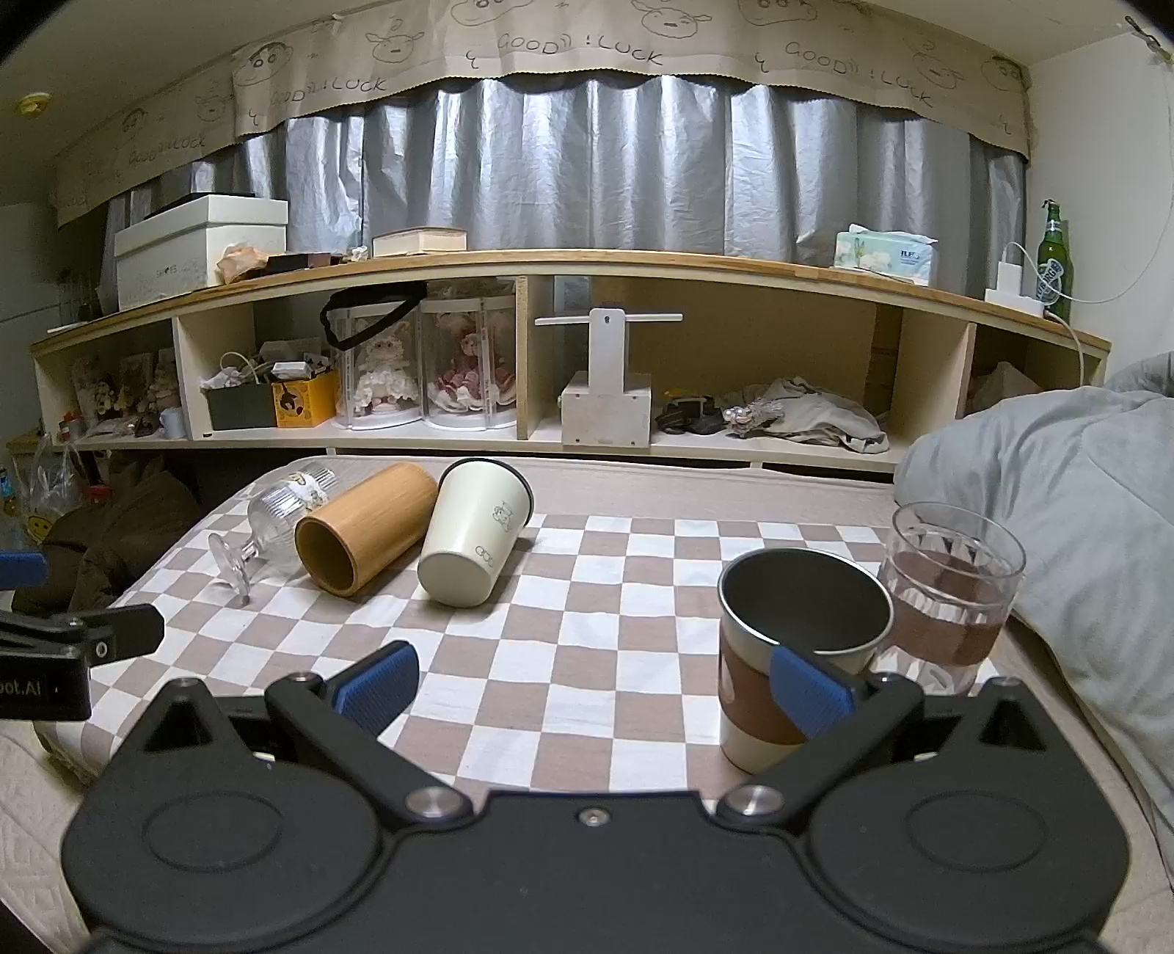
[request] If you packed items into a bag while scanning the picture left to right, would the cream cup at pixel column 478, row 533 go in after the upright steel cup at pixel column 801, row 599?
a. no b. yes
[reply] a. no
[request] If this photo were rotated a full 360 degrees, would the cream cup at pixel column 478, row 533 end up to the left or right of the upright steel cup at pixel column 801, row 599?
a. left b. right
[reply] a. left
